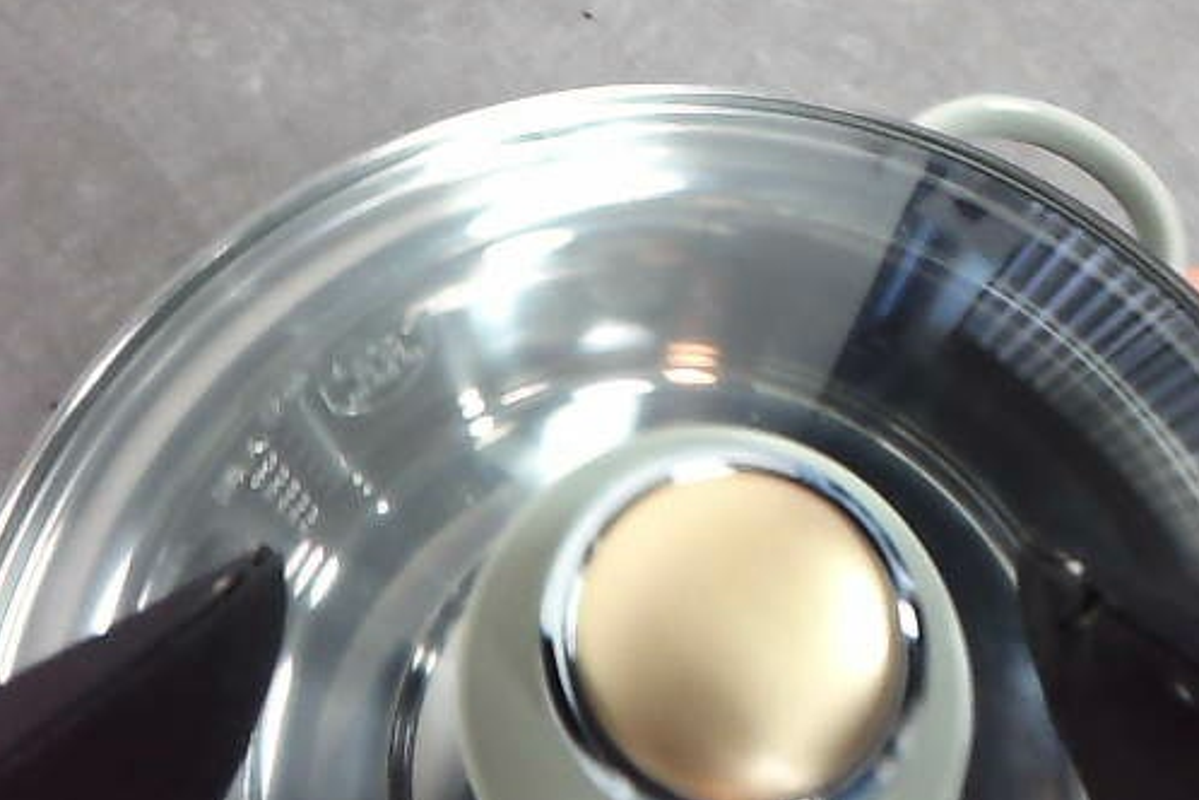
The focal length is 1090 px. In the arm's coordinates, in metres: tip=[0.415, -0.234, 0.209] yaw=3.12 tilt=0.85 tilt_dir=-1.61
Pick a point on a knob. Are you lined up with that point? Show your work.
Knob: at (735, 666)
Going straight down, the gripper lands at: (652, 579)
Error right in the image ≈ 0.010 m
Error up in the image ≈ -0.011 m
Image right, in the arm's axes = (cos(yaw), sin(yaw)) = (cos(3.12), sin(3.12)) = (-1.000, 0.022)
Image up, in the arm's axes = (-sin(yaw), cos(yaw)) = (-0.022, -1.000)
Move = error right * image right + error up * image up = 0.010 * (-1.000, 0.022) + (-0.011) * (-0.022, -1.000) = (-0.010, 0.011) m
Goal = tip + move = (0.415, -0.234) + (-0.010, 0.011) = (0.405, -0.223) m
Length of the move = sqrt((-0.010)^2 + 0.011^2) = 0.015 m
Lined up (within 0.02 m)? 0.015 < 0.02, so yes
